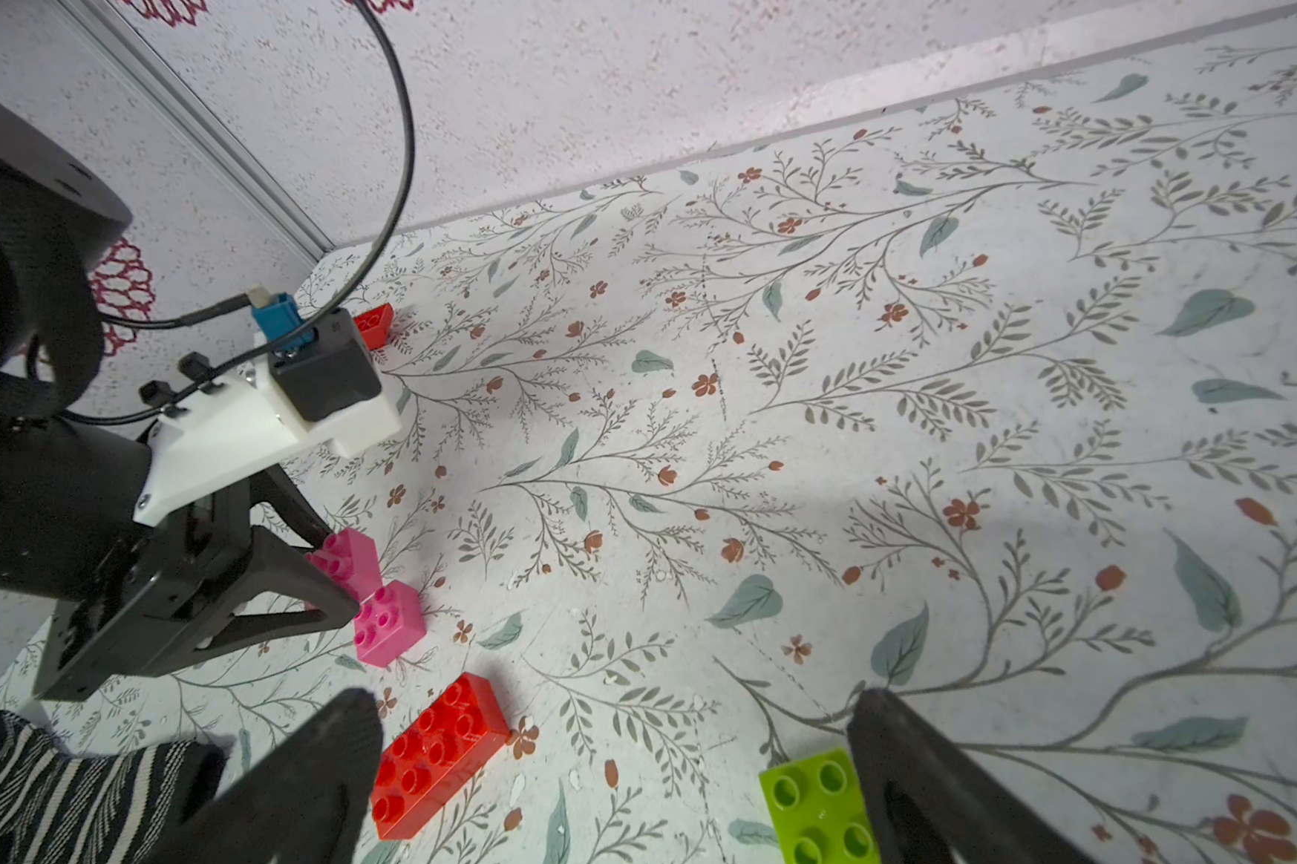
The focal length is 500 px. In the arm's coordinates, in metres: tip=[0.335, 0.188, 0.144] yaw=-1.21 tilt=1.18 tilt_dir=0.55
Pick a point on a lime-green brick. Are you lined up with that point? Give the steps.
Lime-green brick: at (815, 818)
Where the gripper would land if lowered vertically: (762, 792)
Error right in the image ≈ 0.019 m
Error up in the image ≈ -0.009 m
Image right, in the arm's axes = (cos(yaw), sin(yaw)) = (cos(-1.21), sin(-1.21)) = (0.353, -0.936)
Image up, in the arm's axes = (-sin(yaw), cos(yaw)) = (0.936, 0.353)
Move = error right × image right + error up × image up = 0.019 × (0.353, -0.936) + (-0.009) × (0.936, 0.353) = (-0.002, -0.021) m
Target = tip + move = (0.335, 0.188) + (-0.002, -0.021) = (0.333, 0.167) m
Length of the move = √((-0.002)² + (-0.021)²) = 0.021 m
Lined up (within 0.02 m)? 0.021 ≥ 0.02, so no
